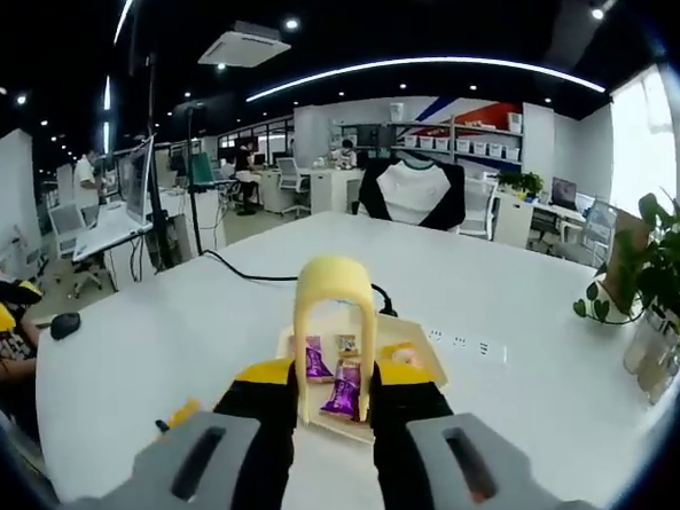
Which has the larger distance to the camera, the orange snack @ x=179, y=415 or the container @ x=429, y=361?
the container
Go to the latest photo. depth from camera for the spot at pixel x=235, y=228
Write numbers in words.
one hundred thirty-two inches
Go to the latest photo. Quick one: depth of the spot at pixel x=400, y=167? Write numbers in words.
thirty-nine inches
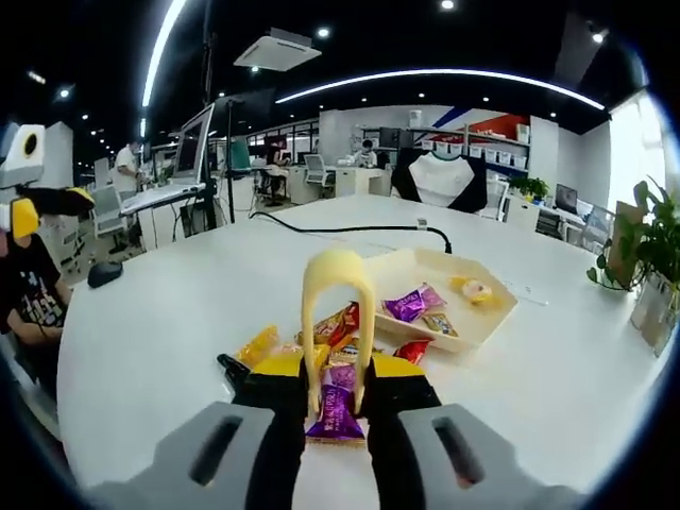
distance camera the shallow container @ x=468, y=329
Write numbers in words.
eight inches
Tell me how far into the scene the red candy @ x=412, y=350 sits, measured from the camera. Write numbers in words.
seven inches
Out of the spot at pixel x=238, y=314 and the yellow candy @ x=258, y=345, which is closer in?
the yellow candy @ x=258, y=345
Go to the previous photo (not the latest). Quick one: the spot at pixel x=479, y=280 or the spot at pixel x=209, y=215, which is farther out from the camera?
the spot at pixel x=209, y=215
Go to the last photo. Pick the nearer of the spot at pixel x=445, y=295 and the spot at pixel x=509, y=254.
the spot at pixel x=445, y=295
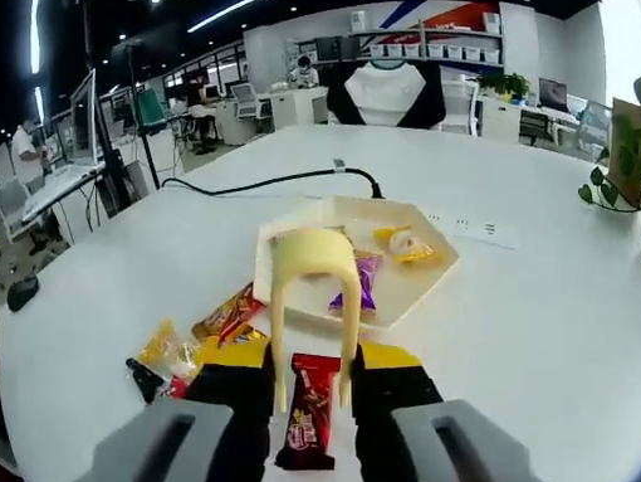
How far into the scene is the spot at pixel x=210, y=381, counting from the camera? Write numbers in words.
three inches
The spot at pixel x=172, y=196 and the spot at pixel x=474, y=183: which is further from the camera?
the spot at pixel x=172, y=196
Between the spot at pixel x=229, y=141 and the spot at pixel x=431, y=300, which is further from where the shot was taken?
the spot at pixel x=229, y=141
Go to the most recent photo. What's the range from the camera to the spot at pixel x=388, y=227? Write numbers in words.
thirteen inches
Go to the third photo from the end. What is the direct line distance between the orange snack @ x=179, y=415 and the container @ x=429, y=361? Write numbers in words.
twelve inches
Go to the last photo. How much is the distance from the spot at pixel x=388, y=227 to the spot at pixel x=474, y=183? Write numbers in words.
ten inches
